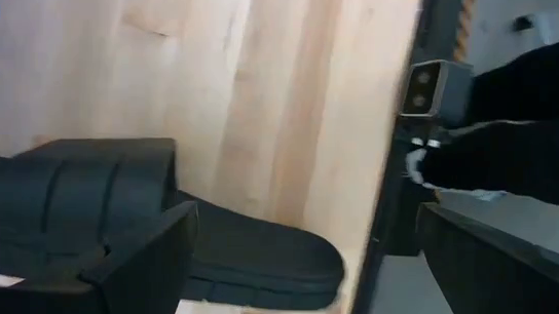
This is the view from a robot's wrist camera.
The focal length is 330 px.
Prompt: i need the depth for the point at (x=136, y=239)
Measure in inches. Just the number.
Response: 3.0

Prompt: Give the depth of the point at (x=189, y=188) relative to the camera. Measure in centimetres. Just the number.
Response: 25.9

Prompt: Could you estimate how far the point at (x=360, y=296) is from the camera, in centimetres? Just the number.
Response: 30.1

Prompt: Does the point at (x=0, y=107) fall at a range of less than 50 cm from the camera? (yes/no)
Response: yes

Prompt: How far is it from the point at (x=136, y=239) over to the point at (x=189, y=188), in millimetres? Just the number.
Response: 187

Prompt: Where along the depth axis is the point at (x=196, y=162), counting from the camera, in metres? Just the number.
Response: 0.258

